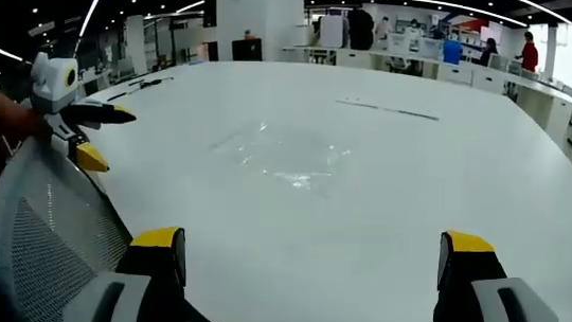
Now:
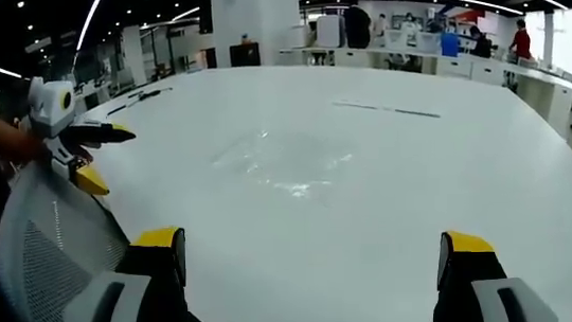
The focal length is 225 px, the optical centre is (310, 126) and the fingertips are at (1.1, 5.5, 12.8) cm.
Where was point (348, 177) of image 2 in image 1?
[348, 173]
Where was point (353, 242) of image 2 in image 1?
[353, 235]
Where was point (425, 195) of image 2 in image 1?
[424, 193]
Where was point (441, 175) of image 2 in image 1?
[440, 175]
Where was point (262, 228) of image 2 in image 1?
[261, 218]
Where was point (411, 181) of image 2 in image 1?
[411, 179]
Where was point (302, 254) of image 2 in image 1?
[301, 246]
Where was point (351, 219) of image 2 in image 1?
[351, 213]
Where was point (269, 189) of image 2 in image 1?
[269, 180]
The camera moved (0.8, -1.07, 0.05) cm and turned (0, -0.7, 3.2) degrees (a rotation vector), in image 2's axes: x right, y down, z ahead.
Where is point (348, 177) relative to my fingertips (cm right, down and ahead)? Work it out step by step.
In image 1: (348, 173)
Lens distortion: small
Corrected for the turn = (348, 173) rotated by (0, 0.7, -3.2) degrees = (353, 171)
Disparity in y = 171 - 177 = -6 px, too small to triangulate
Estimated depth ~ 32.5 cm
Right of the camera ~ 5.6 cm
Down from the camera ~ 7.7 cm
From the fingertips = (right, down, depth) - fingertips = (5.6, 7.7, 32.5) - (1.1, 5.5, 12.8) = (4.5, 2.2, 19.7) cm
Would closing now pinch that exact spot? no
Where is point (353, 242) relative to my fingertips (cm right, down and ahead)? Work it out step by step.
In image 1: (353, 235)
Lens distortion: too large to triangulate
Estimated depth ~ 21.7 cm
Right of the camera ~ 4.6 cm
Down from the camera ~ 12.5 cm
From the fingertips = (right, down, depth) - fingertips = (4.6, 12.5, 21.7) - (1.1, 5.5, 12.8) = (3.5, 7.0, 8.9) cm
Would closing now pinch that exact spot? no
